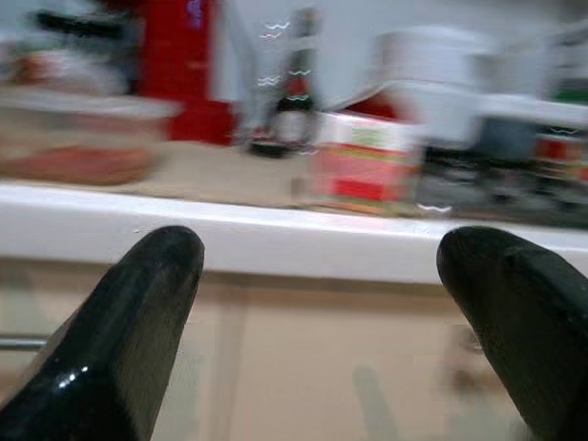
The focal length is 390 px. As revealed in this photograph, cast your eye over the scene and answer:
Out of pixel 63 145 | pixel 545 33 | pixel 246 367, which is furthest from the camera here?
pixel 545 33

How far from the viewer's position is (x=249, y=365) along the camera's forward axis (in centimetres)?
28.1

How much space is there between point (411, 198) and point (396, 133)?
60mm

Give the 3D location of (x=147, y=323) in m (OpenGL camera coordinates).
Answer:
(-0.025, -0.017, -0.065)

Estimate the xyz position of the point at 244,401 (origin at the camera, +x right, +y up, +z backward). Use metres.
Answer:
(-0.037, -0.137, -0.293)

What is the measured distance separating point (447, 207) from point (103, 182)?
0.24 meters

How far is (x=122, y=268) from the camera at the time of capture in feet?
0.23

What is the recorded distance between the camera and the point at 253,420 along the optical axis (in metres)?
0.30

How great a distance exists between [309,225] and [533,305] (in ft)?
0.56

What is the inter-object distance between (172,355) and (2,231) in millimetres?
191

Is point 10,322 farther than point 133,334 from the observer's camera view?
Yes

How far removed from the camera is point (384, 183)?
272mm

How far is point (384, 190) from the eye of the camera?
0.27 metres

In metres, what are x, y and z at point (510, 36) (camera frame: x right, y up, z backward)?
(0.490, 0.417, -0.865)

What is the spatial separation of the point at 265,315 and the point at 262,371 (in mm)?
49

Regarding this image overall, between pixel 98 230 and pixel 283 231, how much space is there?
107mm

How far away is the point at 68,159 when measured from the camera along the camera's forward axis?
23.8cm

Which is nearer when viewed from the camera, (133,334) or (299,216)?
(133,334)

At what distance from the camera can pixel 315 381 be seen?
0.29 meters

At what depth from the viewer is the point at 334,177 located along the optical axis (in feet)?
0.90

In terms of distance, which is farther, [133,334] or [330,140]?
[330,140]

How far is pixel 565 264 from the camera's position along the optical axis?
0.240 feet

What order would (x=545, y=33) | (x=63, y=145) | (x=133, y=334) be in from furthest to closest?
(x=545, y=33) > (x=63, y=145) > (x=133, y=334)
